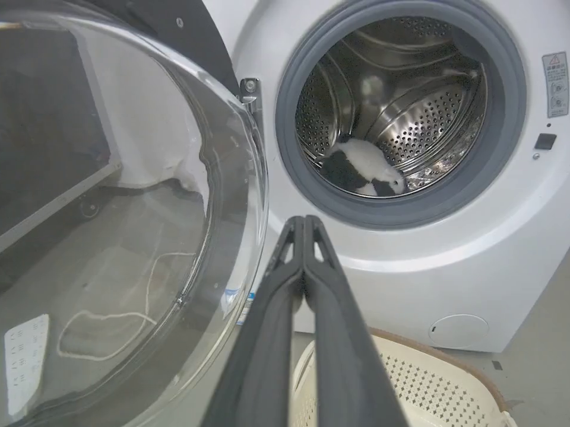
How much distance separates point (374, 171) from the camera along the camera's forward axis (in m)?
0.638

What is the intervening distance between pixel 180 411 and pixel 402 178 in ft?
2.131

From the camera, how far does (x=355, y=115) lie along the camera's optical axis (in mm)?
757

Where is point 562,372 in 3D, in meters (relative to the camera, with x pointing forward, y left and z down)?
(0.555, -0.591, 0.342)

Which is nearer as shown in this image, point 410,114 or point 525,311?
point 525,311

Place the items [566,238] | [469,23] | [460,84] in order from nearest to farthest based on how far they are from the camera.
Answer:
[469,23], [566,238], [460,84]

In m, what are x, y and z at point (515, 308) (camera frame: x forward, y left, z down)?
(0.501, -0.426, 0.178)

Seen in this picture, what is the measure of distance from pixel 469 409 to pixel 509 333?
0.193m

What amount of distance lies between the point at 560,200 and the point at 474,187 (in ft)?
0.387

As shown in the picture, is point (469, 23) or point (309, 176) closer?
point (469, 23)

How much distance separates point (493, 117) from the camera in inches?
14.84

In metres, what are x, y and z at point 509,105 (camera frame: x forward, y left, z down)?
(0.343, -0.290, -0.140)

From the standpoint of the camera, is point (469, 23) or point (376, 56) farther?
point (376, 56)

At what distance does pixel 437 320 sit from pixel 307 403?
0.296 metres

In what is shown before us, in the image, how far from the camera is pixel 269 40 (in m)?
0.370

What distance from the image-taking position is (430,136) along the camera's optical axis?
655 millimetres

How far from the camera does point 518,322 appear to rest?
518 millimetres

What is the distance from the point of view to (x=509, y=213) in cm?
42.1

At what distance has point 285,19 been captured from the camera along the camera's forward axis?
35.3 cm

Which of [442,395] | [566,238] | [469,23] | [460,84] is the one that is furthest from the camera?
[460,84]

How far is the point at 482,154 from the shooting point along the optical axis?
403 millimetres

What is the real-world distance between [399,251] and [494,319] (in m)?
0.246

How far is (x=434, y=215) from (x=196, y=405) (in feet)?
1.806
